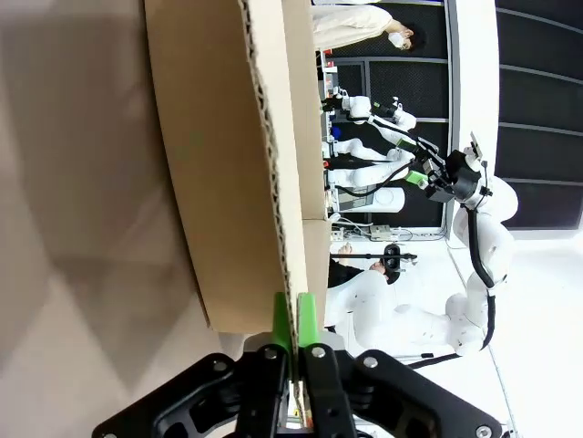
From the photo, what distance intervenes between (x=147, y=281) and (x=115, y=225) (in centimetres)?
4.9

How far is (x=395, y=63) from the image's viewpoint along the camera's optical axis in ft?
13.19

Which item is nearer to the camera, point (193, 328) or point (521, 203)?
point (193, 328)

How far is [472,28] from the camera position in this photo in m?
3.37

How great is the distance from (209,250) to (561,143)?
19.027 feet

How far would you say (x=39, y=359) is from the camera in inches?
4.36

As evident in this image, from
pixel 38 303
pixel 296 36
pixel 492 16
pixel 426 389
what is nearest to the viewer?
pixel 426 389

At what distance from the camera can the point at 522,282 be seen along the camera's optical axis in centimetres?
372.8

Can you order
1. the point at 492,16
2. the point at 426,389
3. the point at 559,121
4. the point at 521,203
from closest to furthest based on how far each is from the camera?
the point at 426,389
the point at 492,16
the point at 559,121
the point at 521,203

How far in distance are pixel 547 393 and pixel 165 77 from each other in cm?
376.8

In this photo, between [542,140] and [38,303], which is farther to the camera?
[542,140]

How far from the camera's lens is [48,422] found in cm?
10.5

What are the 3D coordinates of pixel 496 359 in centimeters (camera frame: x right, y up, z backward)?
(216.2, -142.3, -281.2)

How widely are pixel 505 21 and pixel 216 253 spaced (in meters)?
5.11

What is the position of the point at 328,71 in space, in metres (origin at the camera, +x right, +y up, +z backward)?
(0.517, 2.103, -4.227)

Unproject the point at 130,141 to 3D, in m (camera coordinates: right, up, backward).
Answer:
(-0.101, 0.052, -0.188)

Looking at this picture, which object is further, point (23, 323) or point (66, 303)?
point (66, 303)

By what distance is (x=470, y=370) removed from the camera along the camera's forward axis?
281.6cm

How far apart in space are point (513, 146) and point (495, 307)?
15.096 ft

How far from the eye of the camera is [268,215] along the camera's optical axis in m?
0.20

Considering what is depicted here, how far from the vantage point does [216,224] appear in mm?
222

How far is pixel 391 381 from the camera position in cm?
9.4

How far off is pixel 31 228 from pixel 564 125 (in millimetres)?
5871
